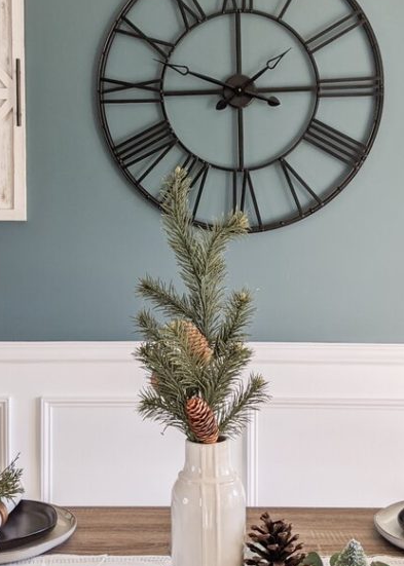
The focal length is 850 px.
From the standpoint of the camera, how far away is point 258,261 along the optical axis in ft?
9.01

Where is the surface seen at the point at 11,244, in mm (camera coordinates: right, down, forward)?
(-621, -126, 2793)

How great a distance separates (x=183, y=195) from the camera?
3.92 ft

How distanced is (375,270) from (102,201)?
0.92 meters

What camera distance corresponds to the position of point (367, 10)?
267cm

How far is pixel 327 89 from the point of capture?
2.67 metres

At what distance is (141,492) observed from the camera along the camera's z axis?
2.74 meters

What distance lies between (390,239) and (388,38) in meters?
0.65

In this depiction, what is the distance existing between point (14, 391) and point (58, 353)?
0.19 meters

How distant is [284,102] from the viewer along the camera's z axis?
8.83 feet

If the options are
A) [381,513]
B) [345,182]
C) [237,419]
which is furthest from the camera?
[345,182]

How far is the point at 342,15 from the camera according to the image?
2.66 meters

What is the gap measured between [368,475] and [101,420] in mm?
876

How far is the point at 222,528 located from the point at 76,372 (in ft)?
5.48

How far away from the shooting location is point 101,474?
2751mm

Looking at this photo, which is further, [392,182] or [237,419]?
[392,182]

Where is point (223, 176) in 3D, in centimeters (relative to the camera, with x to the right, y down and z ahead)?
(7, -35, 271)

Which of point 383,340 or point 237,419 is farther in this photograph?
point 383,340

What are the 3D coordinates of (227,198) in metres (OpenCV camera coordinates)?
(0.08, -0.27, 2.72)

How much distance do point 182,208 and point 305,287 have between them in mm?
1600

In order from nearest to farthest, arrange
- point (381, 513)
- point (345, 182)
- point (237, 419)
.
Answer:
point (237, 419)
point (381, 513)
point (345, 182)

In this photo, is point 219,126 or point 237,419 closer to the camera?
point 237,419

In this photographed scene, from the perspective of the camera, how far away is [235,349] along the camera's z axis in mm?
1159
